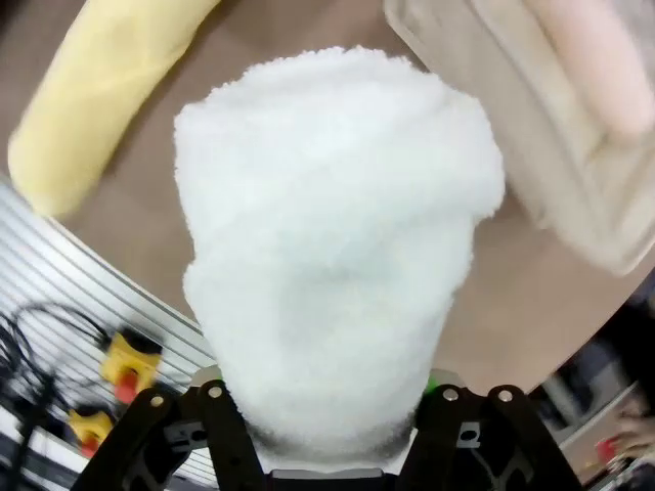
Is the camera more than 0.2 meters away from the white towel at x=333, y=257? No.
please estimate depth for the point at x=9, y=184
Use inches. About 14.3 inches.
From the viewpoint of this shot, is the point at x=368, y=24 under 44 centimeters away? Yes.
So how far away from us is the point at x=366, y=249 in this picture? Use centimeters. About 7.2 centimeters.
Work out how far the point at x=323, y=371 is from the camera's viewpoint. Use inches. About 3.3 inches.
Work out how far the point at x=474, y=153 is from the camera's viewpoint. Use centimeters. About 7.0 centimeters.
